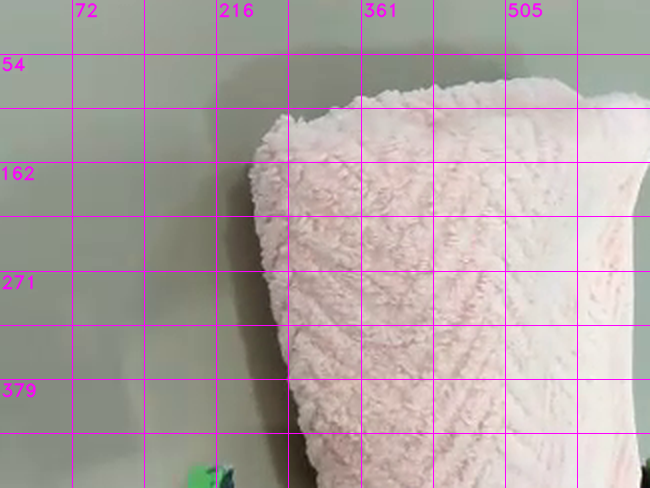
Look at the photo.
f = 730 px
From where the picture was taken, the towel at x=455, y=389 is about 182 mm away.
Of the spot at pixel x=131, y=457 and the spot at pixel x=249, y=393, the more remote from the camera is the spot at pixel x=249, y=393.
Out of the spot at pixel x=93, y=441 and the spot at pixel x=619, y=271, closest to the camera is the spot at pixel x=93, y=441.
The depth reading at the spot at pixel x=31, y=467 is 151 mm.
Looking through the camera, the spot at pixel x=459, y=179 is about 179 mm away.
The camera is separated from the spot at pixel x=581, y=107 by 247 mm.
